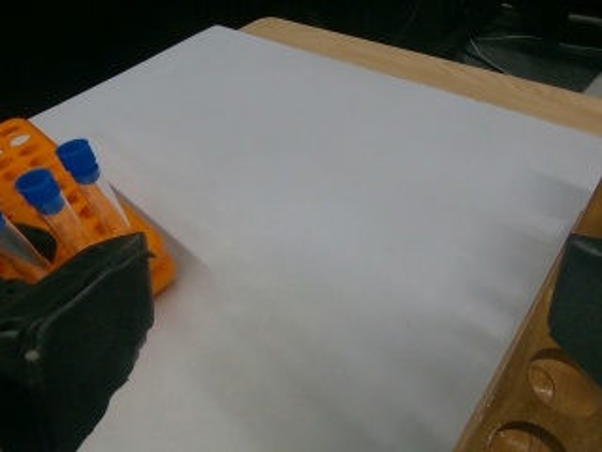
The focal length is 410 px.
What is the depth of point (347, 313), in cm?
25.4
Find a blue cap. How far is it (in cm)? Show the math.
Position in the image: (34, 183)
Endpoints: (28, 203), (55, 182)
Size in pixels = √((55 - 28)² + (203 - 182)²) = 34 px
Physical size ≈ 1.5 cm
Distance = focal length × physical size / size in pixels = 410 × 1.5 / 34 = 18.1 cm
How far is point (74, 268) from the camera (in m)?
0.070
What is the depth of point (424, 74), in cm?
47.6
